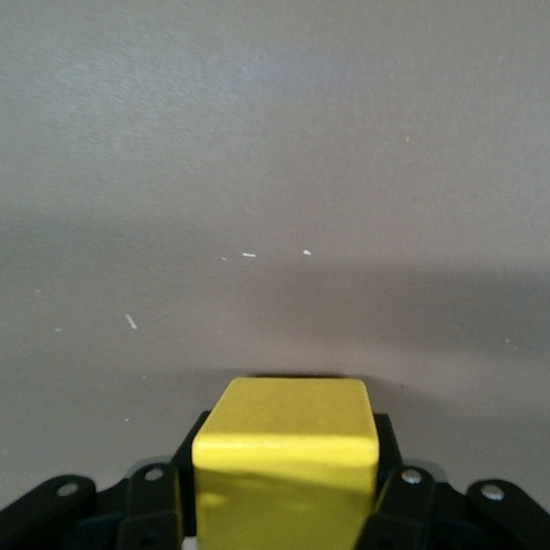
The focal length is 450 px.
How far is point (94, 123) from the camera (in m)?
0.161
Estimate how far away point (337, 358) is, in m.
0.174
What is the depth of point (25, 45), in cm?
15.6
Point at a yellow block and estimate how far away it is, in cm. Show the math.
Location: (284, 449)
Edge pixels: (194, 464), (377, 464)
Span in pixels = 377 - 194 = 183 px
Physical span ≈ 4.9 cm
Depth = focal length × physical span / span in pixels = 450 × 4.9 / 183 = 12.0 cm
